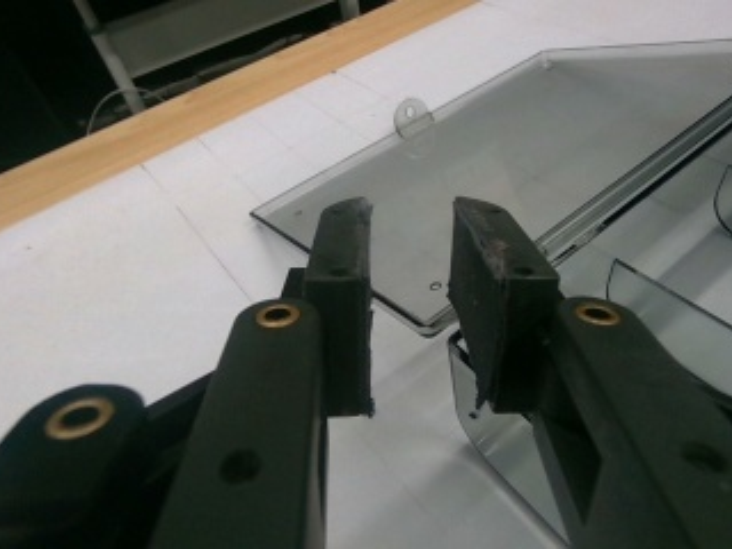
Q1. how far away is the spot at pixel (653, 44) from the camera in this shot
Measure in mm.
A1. That's 256 millimeters.

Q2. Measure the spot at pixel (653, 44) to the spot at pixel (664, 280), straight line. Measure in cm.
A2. About 16.7 centimeters apart.

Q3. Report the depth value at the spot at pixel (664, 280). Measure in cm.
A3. 15.8 centimeters, roughly.

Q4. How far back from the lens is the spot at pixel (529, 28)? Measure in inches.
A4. 11.8 inches, roughly.

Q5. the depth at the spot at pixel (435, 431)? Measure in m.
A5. It's roughly 0.140 meters from the lens.

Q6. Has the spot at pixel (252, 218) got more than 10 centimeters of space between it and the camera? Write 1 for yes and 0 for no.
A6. 1

